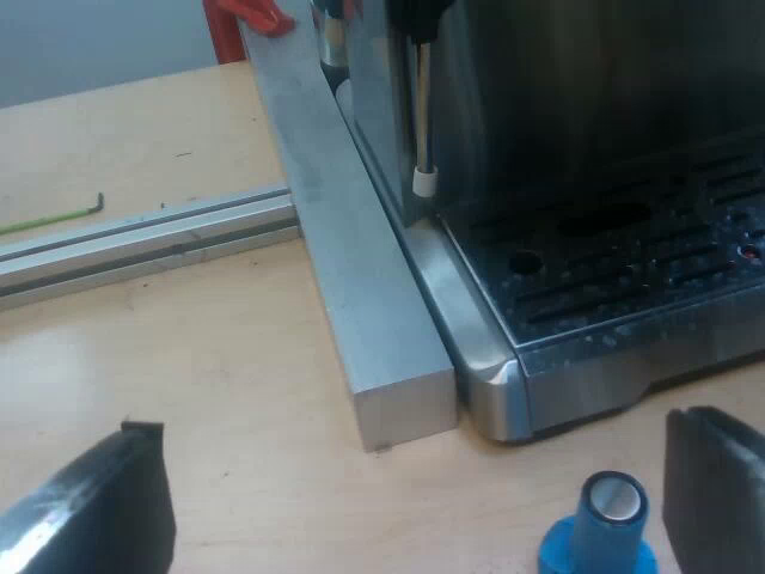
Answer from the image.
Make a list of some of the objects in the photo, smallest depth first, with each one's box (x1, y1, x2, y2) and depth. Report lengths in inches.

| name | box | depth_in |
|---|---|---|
| blue tamper | [539, 471, 657, 574] | 10.8 |
| silver metal bar | [415, 43, 434, 173] | 13.6 |
| silver metal bar | [240, 0, 457, 450] | 13.7 |
| silver espresso machine | [332, 0, 765, 441] | 16.6 |
| silver metal bar | [0, 191, 299, 309] | 18.8 |

